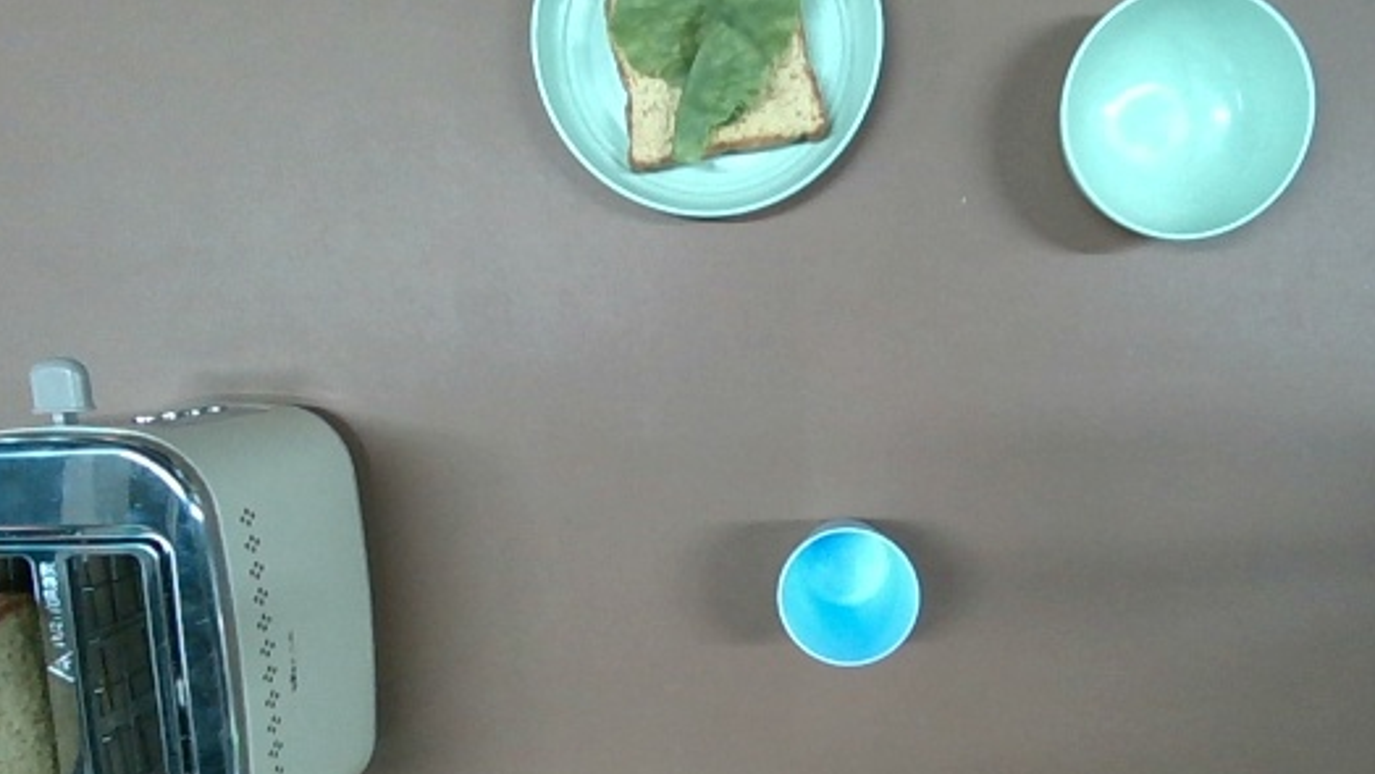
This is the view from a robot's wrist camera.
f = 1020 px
The estimated width of the small light-blue tapered cup seen at [848, 594] is 3.3 inches.
The depth of the small light-blue tapered cup seen at [848, 594] is 24.4 inches.
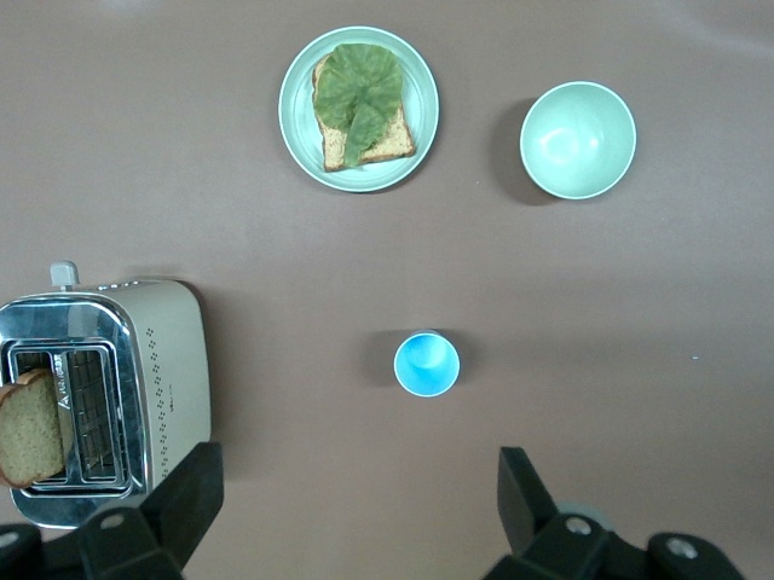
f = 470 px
The depth of the small light-blue tapered cup seen at [426, 357] is 24.5 inches.
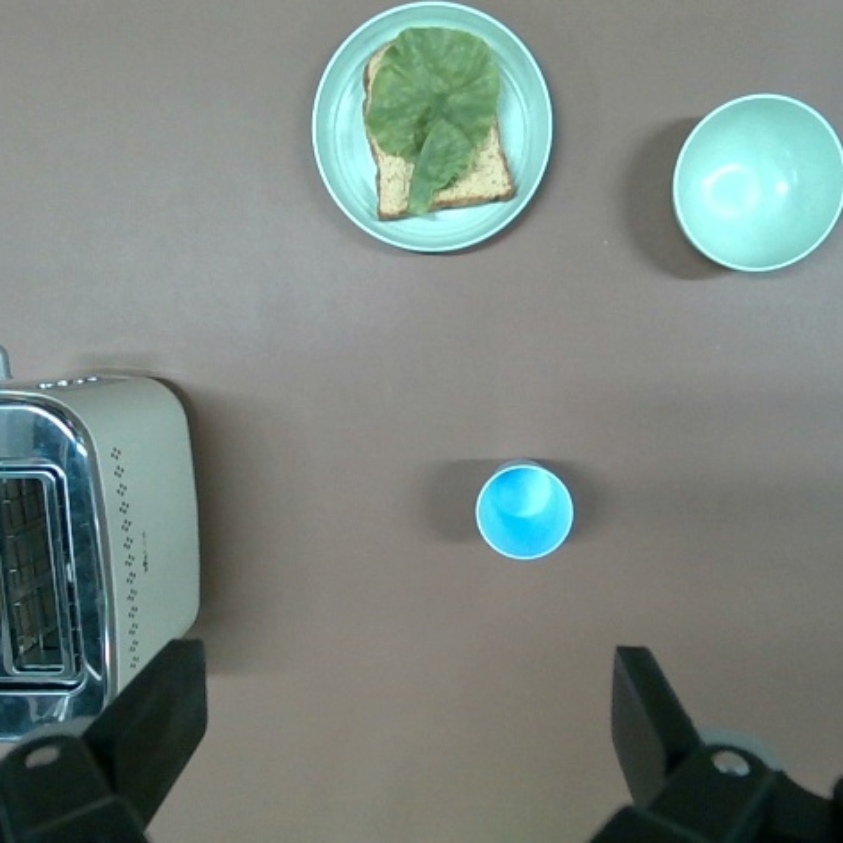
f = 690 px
The depth of the small light-blue tapered cup seen at [525, 511] is 24.4 inches.
